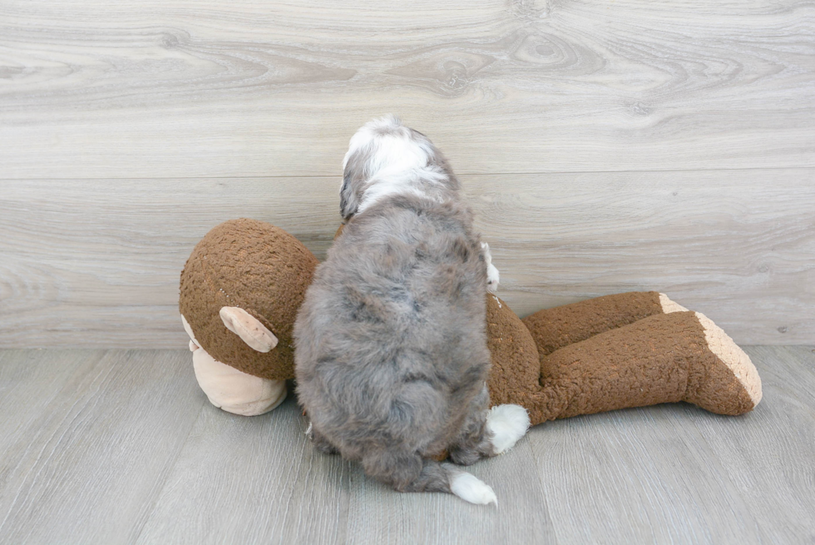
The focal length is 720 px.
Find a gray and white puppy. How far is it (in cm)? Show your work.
Location: (404, 323)
Edge pixels: (387, 116), (417, 489)
Apparent size = sqrt((417 - 387)**2 + (489 - 116)**2) = 374 px
Actual size ~ 31.3 cm
Distance from the camera = focal length * actual size / apparent size = 720 * 31.3 / 374 = 60.3 cm
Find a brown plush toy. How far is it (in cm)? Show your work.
Location: (524, 353)
Edge pixels: (179, 307), (757, 374)
Apparent size = sqrt((757 - 179)**2 + (374 - 307)**2) = 582 px
Actual size ~ 56.9 cm
Distance from the camera = focal length * actual size / apparent size = 720 * 56.9 / 582 = 70.4 cm
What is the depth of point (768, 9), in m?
0.73
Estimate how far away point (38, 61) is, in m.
0.75
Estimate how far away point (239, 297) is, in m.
0.65
